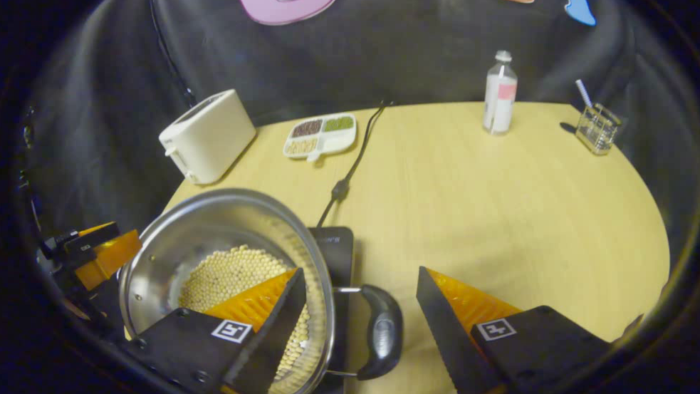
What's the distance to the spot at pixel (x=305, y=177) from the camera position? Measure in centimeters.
42.4 centimetres

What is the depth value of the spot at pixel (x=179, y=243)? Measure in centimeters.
23.1 centimetres

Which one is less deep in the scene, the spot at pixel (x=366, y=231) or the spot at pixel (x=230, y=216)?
the spot at pixel (x=230, y=216)

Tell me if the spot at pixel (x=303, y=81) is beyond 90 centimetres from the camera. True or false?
false

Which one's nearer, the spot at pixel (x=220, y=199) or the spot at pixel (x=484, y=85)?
the spot at pixel (x=220, y=199)

